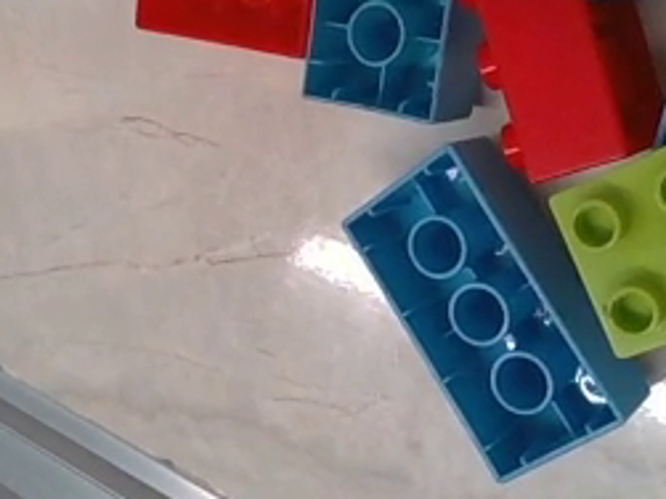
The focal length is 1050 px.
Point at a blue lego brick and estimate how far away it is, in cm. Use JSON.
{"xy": [460, 245], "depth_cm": 22.0}
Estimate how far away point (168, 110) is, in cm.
27.4
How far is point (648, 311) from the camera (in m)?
0.18
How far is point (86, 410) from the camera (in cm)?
31.0
